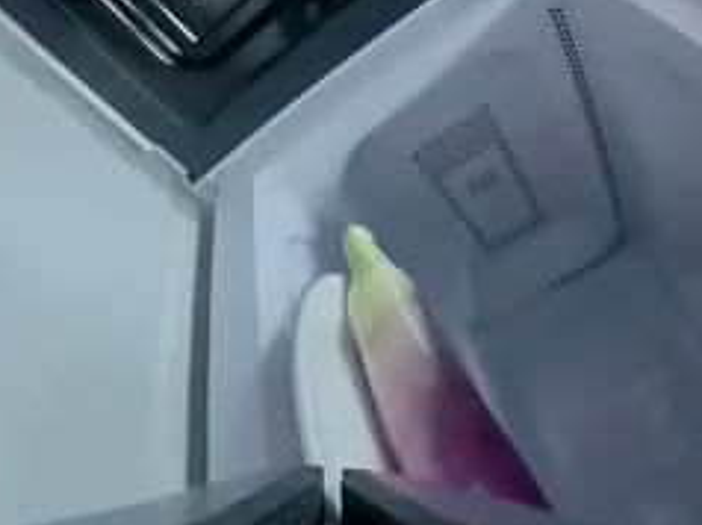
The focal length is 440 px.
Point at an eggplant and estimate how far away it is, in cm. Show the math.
Location: (423, 384)
Edges: (375, 410), (456, 360)
Size in the image = √((456 − 375)² + (410 − 360)²) = 95 px
Physical size ≈ 3.2 cm
Distance = focal length × physical size / size in the image = 440 × 3.2 / 95 = 14.8 cm
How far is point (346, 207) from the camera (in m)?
0.26
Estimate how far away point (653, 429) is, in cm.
26.9
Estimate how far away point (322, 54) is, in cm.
19.9
